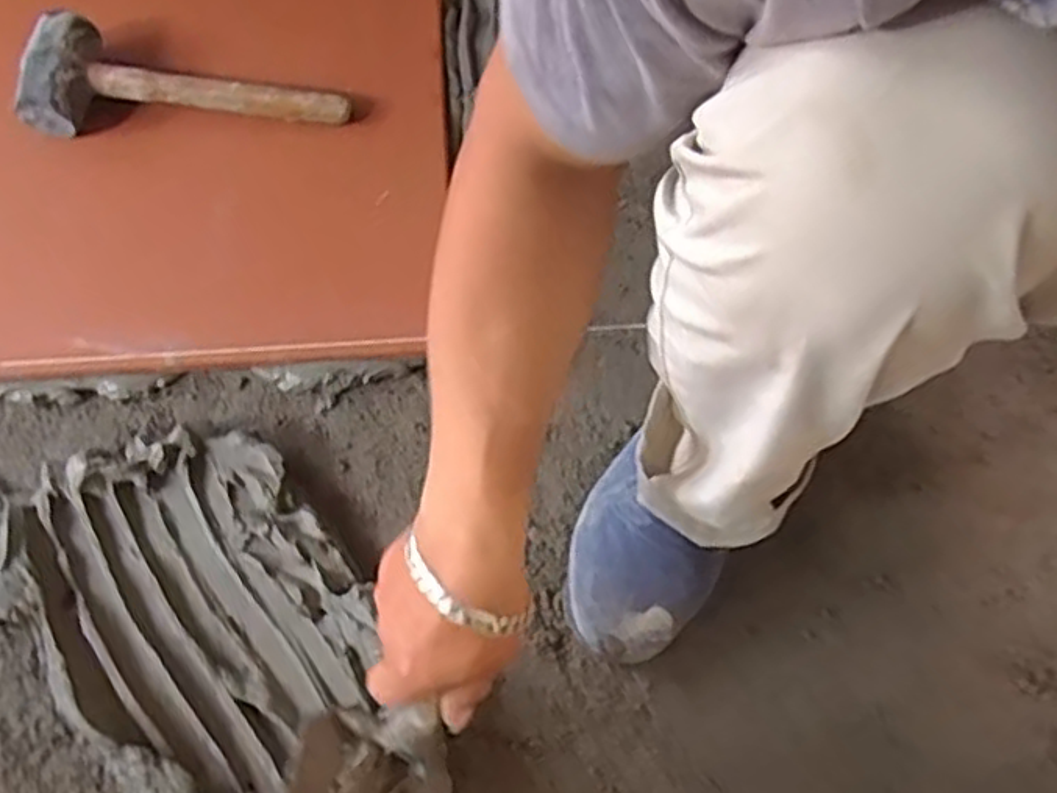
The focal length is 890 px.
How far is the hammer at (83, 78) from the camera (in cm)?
74.8
